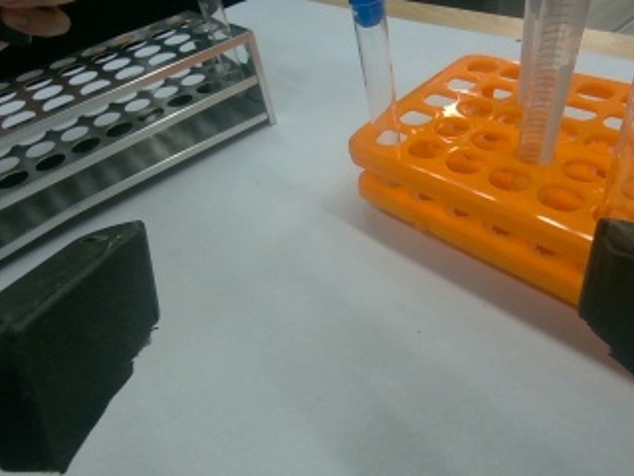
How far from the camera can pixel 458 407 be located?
0.167 meters

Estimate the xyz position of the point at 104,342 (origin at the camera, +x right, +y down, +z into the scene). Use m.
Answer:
(-0.035, 0.017, 0.073)

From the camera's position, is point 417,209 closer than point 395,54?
Yes

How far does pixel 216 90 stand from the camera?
313 mm

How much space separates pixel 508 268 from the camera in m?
0.195

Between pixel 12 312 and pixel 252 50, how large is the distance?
11.43 inches

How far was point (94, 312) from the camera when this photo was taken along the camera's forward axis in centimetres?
7.1

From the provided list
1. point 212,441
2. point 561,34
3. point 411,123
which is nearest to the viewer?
point 561,34

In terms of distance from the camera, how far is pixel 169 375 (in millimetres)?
201

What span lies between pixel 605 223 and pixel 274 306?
0.167m

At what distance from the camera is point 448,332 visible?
7.55 inches

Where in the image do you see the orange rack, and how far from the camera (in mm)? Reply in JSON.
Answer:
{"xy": [551, 167], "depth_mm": 185}

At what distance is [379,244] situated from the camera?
0.780 feet

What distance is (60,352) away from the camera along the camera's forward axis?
0.064 metres

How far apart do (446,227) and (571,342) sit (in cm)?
7.3

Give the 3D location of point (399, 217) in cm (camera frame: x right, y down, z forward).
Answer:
(4.5, -1.1, 23.2)

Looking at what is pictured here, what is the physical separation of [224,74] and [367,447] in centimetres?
27.0

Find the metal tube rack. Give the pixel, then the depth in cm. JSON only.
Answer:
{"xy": [66, 119], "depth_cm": 25.8}
